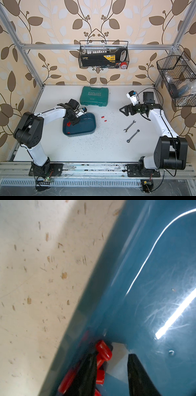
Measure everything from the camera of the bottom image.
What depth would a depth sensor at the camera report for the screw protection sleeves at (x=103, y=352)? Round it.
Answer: 4 in
